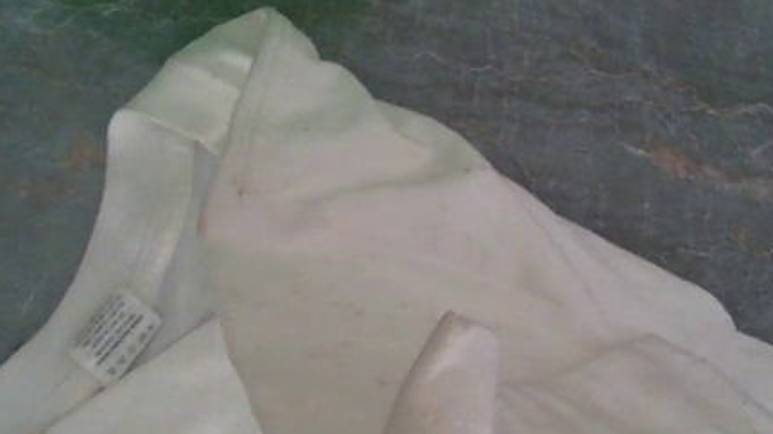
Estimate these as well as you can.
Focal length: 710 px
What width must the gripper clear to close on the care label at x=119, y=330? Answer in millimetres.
20 millimetres
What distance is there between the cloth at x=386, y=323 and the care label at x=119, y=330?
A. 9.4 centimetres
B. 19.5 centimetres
A. 9.4 centimetres
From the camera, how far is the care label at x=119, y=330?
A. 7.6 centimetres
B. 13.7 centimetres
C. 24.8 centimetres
C. 24.8 centimetres
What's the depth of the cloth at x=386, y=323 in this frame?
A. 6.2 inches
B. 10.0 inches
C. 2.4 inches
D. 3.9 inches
B. 10.0 inches
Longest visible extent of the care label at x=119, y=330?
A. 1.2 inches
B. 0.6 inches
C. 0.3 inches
A. 1.2 inches
